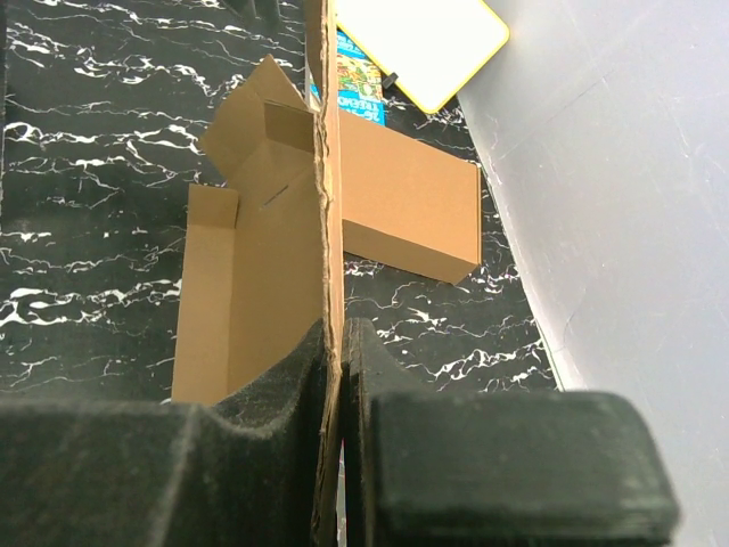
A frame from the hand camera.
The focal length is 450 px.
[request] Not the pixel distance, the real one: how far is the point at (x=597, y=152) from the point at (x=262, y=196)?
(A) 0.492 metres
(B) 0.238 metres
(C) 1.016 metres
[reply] A
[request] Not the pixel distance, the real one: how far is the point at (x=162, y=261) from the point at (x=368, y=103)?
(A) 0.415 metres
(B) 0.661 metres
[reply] A
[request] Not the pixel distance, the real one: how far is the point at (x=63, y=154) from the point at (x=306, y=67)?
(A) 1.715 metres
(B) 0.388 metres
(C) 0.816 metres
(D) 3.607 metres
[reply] B
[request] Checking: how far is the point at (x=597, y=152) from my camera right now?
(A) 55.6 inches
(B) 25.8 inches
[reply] B
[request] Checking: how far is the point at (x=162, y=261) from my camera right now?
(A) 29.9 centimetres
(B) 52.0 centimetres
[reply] B
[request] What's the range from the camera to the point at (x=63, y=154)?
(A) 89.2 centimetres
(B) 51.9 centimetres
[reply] B
